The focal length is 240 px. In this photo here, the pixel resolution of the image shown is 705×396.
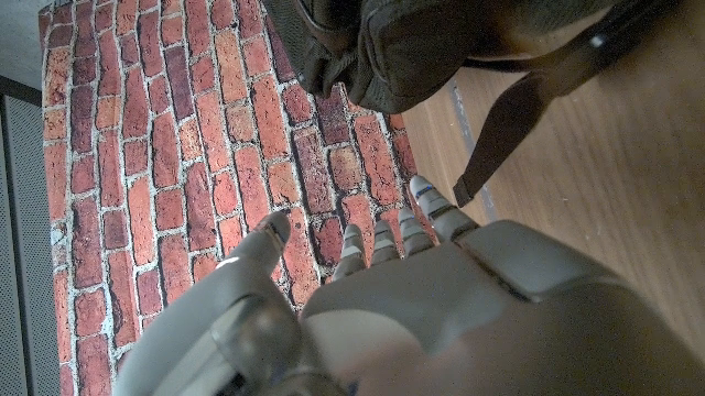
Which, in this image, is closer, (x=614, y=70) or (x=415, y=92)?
(x=614, y=70)

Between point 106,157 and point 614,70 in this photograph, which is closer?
point 614,70

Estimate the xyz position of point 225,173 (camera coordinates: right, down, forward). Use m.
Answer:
(-0.272, -0.064, 0.548)

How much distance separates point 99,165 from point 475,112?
802 mm

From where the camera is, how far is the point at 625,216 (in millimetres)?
112

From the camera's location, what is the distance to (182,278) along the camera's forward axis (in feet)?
1.72

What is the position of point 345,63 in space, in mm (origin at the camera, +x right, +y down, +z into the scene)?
(-1, -109, 207)

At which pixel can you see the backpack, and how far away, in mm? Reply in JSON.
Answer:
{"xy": [442, 44], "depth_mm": 104}

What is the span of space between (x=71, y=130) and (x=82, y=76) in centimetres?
14.9

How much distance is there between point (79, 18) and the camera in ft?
2.33

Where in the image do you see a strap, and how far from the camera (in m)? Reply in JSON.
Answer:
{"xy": [518, 121], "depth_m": 0.153}

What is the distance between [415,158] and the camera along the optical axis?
48.8 cm

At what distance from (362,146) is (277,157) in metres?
0.19

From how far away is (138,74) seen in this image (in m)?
0.64

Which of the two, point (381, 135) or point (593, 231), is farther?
point (381, 135)

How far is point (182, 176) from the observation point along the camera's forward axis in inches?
22.34

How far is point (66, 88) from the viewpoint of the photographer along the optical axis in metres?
0.65

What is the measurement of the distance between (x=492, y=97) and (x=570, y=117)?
2.89 inches

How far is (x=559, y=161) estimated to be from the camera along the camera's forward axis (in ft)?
0.46
